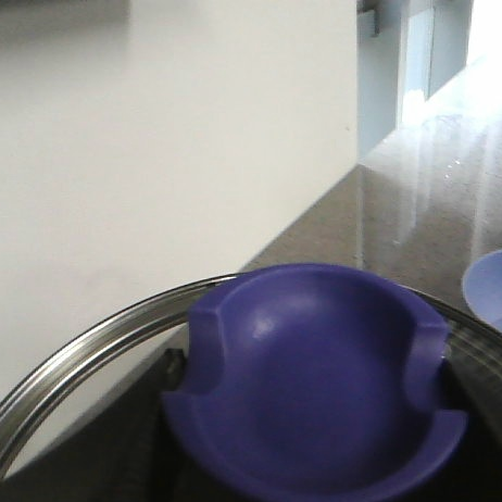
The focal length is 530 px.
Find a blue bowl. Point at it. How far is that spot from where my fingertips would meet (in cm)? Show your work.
Where the fingertips would meet: pixel (311, 391), depth ≈ 11.6 cm
Blue bowl: pixel (309, 404), depth ≈ 11.0 cm
Ahead = object depth - fingertip depth = 11.0 - 11.6 = -0.6 cm
Right of the fingertips ≈ -0.1 cm
Down from the fingertips ≈ 0.1 cm
Total distance = √(ahead² + right² + down²) = √((-0.6)² + (-0.1)² + 0.1²) = 0.6 cm
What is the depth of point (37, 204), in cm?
34.7
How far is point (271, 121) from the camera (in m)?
0.58
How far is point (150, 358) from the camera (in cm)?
44.9
